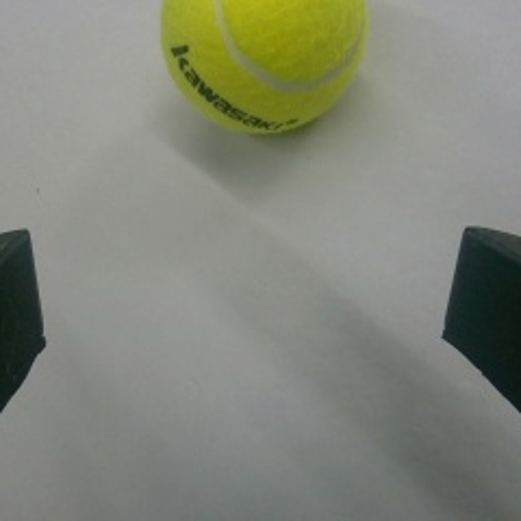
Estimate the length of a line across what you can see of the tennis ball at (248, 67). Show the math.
True span ~ 5.8 cm
Edges: (168, 67), (357, 67)
Apparent span = 357 - 168 = 189 px
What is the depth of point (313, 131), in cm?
17.1
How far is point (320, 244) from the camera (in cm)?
15.3
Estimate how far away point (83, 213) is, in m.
0.184
